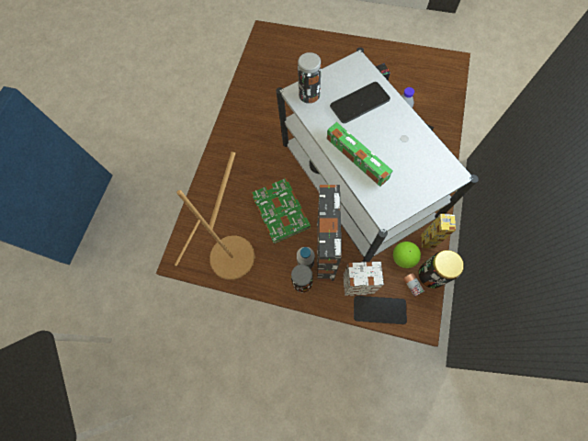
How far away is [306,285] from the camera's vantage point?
3.211 feet

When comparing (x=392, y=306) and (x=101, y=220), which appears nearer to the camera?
(x=392, y=306)

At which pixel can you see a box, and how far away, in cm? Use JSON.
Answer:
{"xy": [438, 231], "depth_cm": 96.5}

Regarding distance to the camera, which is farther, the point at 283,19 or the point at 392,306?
the point at 283,19

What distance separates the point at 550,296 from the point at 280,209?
0.824m

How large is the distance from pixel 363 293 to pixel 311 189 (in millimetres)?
384

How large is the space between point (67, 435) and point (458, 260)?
54.56 inches

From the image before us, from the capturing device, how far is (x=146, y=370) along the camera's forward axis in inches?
66.60

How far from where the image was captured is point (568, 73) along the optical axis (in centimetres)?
116.5

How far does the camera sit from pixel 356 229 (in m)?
1.127

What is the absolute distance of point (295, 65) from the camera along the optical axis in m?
1.389

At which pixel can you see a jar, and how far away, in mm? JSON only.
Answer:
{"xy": [309, 77], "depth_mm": 885}

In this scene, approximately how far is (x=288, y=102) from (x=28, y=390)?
1347 mm

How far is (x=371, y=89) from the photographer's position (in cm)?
98.2

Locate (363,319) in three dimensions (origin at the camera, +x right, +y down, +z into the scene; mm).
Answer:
(203, 290, 1034)

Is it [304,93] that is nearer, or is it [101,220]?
[304,93]

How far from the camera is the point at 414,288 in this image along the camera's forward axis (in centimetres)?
103.7

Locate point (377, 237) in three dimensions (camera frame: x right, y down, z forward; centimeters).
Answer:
(20.4, 4.2, 86.5)

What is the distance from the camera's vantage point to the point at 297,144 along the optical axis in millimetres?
1246

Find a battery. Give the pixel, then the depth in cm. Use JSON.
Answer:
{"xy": [413, 284], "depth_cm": 103.9}

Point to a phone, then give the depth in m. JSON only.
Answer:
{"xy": [359, 102], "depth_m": 0.968}
